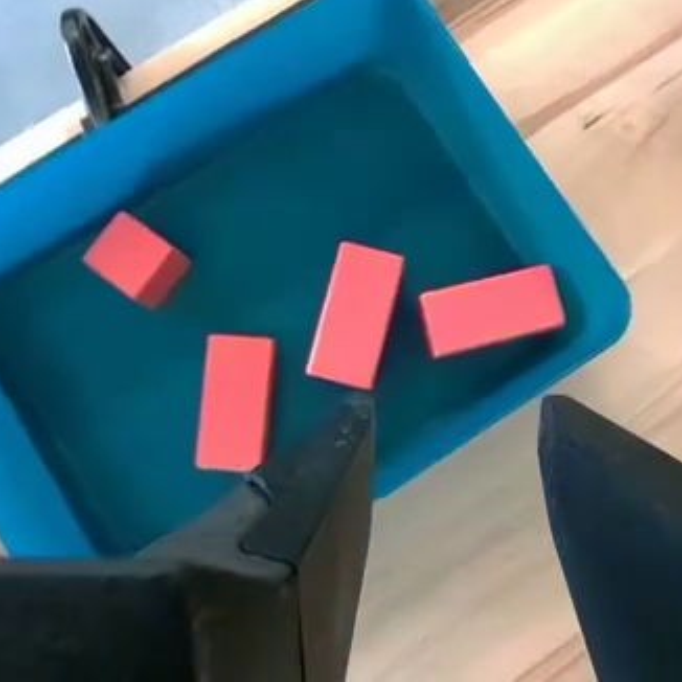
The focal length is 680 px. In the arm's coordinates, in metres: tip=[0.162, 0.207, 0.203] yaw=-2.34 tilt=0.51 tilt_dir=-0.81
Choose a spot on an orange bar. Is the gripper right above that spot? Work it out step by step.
Orange bar: at (352, 319)
Spot straight below the gripper: (420, 426)
Gap right in the picture: about -0.030 m
Gap up in the picture: about 0.047 m
Picture right, in the arm's axes = (cos(yaw), sin(yaw)) = (cos(-2.34), sin(-2.34)) = (-0.696, -0.718)
Picture up, in the arm's axes = (-sin(yaw), cos(yaw)) = (0.718, -0.696)
Move = gap right * picture right + gap up * picture up = -0.030 * (-0.696, -0.718) + 0.047 * (0.718, -0.696) = (0.055, -0.011) m
Goal = tip + move = (0.162, 0.207) + (0.055, -0.011) = (0.217, 0.196) m
Length of the move = sqrt(0.055^2 + (-0.011)^2) = 0.056 m
Lined up (within 0.02 m)? 0.056 >= 0.02, so no
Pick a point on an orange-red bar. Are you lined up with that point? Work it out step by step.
Orange-red bar: at (488, 312)
Spot straight below the gripper: (420, 426)
Gap right in the picture: about 0.030 m
Gap up in the picture: about 0.050 m
Picture right, in the arm's axes = (cos(yaw), sin(yaw)) = (cos(-2.34), sin(-2.34)) = (-0.696, -0.718)
Picture up, in the arm's axes = (-sin(yaw), cos(yaw)) = (0.718, -0.696)
Move = gap right * picture right + gap up * picture up = 0.030 * (-0.696, -0.718) + 0.050 * (0.718, -0.696) = (0.015, -0.056) m
Goal = tip + move = (0.162, 0.207) + (0.015, -0.056) = (0.177, 0.151) m
Length of the move = sqrt(0.015^2 + (-0.056)^2) = 0.058 m
Lined up (within 0.02 m)? 0.058 >= 0.02, so no
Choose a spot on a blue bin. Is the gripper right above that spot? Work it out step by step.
Blue bin: at (329, 139)
Spot straight below the gripper: (420, 426)
Gap right in the picture: about -0.044 m
Gap up in the picture: about 0.142 m
Picture right, in the arm's axes = (cos(yaw), sin(yaw)) = (cos(-2.34), sin(-2.34)) = (-0.696, -0.718)
Picture up, in the arm's axes = (-sin(yaw), cos(yaw)) = (0.718, -0.696)
Move = gap right * picture right + gap up * picture up = -0.044 * (-0.696, -0.718) + 0.142 * (0.718, -0.696) = (0.133, -0.067) m
Goal = tip + move = (0.162, 0.207) + (0.133, -0.067) = (0.295, 0.140) m
Length of the move = sqrt(0.133^2 + (-0.067)^2) = 0.149 m
Lined up (within 0.02 m)? 0.149 >= 0.02, so no
